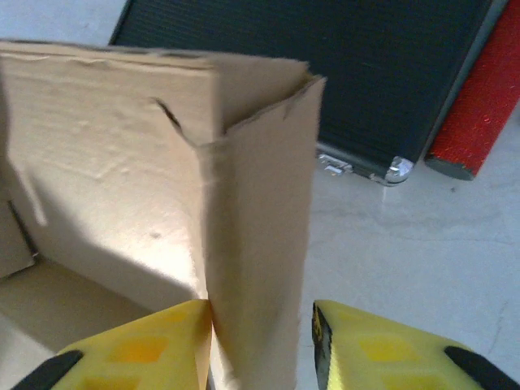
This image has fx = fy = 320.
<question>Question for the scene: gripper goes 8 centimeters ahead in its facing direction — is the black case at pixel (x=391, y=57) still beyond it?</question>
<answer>Yes.</answer>
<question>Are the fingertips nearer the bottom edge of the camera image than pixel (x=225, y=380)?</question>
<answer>No.</answer>
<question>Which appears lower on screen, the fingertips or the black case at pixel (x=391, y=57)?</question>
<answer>In the camera image, the fingertips appear lower than the black case at pixel (x=391, y=57).</answer>
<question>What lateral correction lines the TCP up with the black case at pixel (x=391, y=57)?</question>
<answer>The off-center distance of the black case at pixel (x=391, y=57) from the gripper centerline is 4 inches to the right.</answer>
